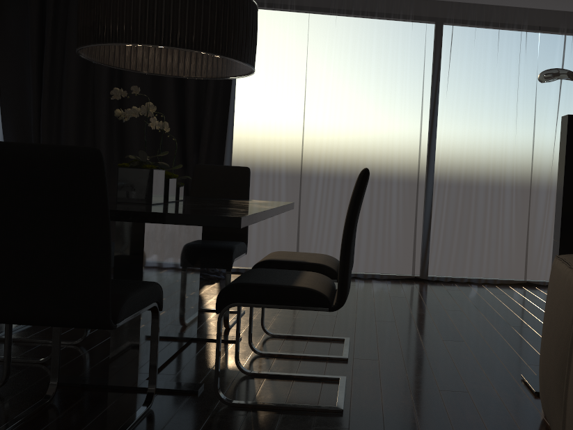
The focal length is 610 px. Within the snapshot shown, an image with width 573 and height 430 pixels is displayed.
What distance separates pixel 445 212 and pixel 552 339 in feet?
12.2

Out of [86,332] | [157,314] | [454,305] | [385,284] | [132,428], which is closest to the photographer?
[132,428]

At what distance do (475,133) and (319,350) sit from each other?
3176 mm

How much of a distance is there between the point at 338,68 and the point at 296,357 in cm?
325

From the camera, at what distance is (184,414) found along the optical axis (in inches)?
93.6

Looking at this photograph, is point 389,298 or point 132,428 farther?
point 389,298

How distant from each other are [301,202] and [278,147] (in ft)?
1.79

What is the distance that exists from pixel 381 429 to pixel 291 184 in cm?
361

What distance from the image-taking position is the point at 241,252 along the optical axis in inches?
152

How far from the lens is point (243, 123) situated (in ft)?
18.6

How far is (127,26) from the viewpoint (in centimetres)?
258

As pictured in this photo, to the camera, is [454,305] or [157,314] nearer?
[157,314]

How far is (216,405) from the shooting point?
97.1 inches

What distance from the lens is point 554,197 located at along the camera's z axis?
561 cm

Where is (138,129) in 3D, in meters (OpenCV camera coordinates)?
(-1.27, -0.74, 5.51)

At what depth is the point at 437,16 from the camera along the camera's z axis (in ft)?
18.2

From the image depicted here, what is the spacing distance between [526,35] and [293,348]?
12.9ft

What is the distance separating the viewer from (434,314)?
4252 mm

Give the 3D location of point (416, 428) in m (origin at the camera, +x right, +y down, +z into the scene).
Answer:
(0.49, 0.80, 2.27)

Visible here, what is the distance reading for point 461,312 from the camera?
438 cm

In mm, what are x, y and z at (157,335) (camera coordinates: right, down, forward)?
(-494, 465, 2461)

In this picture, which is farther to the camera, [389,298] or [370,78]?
[370,78]

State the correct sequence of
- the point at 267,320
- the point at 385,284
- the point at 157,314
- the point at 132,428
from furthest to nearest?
the point at 385,284, the point at 267,320, the point at 157,314, the point at 132,428
